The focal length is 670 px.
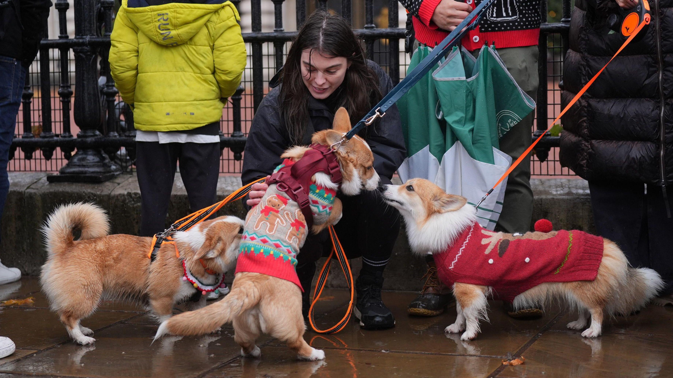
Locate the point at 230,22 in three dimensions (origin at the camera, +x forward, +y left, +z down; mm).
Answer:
(4378, 690, -1085)

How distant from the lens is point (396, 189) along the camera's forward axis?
3.56 m

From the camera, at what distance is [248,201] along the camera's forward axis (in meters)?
3.35

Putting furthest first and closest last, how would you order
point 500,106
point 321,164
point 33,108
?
point 33,108, point 500,106, point 321,164

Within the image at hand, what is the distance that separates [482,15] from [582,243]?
4.52 feet

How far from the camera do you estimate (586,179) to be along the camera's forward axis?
3.95 meters

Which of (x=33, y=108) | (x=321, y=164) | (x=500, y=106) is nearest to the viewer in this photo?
(x=321, y=164)

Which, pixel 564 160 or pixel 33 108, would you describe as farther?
pixel 33 108

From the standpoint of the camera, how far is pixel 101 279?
11.7 ft

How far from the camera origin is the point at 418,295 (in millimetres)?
4168

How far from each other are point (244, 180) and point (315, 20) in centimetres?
96

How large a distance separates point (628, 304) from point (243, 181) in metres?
2.17

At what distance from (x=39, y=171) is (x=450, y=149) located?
11.7ft

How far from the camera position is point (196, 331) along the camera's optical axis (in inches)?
109

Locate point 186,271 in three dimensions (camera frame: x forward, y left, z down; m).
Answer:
(3.59, 0.80, 0.44)

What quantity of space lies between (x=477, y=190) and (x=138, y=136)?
2229 millimetres

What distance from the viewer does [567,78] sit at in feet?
13.1

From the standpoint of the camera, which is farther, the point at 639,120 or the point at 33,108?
the point at 33,108

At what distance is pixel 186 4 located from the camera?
166 inches

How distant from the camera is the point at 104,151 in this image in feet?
17.6

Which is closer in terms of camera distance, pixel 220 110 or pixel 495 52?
pixel 495 52

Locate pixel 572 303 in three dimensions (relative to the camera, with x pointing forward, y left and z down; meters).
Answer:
(3.45, -1.21, 0.59)

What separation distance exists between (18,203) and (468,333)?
12.0 ft
